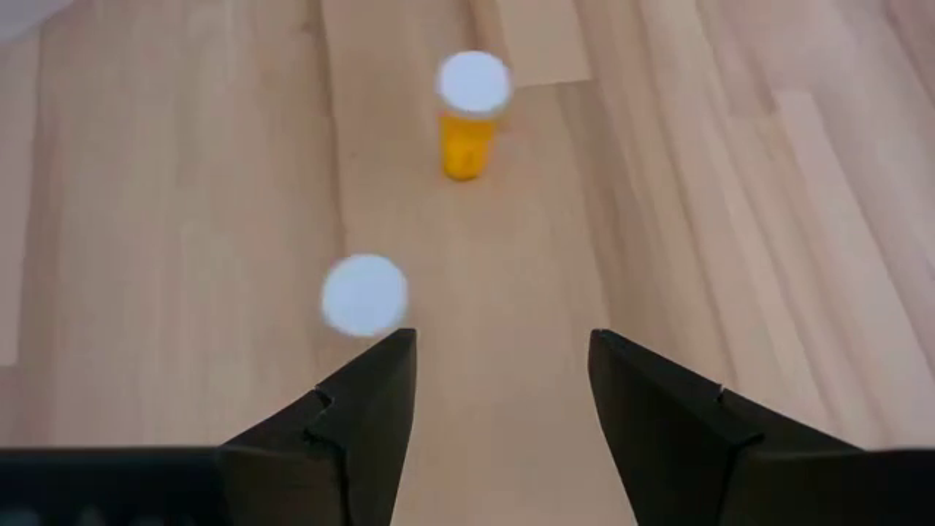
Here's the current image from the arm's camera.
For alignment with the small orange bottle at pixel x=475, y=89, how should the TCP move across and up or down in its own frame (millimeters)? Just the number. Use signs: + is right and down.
-6, -56
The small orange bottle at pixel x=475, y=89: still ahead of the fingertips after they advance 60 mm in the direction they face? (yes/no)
Yes.
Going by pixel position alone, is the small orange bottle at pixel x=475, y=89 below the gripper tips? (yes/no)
No.
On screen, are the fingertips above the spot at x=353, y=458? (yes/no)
Yes.
